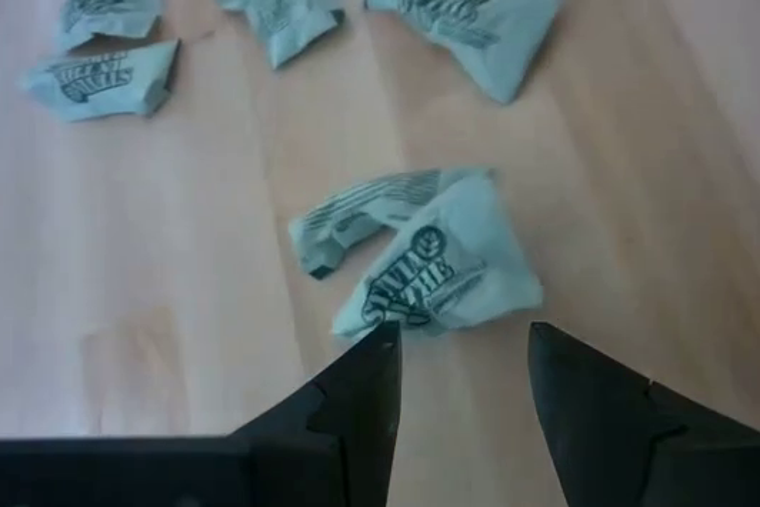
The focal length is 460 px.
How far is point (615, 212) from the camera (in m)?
0.11
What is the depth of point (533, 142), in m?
0.12
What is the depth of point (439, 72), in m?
0.13
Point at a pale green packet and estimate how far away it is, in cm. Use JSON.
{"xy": [103, 84], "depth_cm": 16.2}
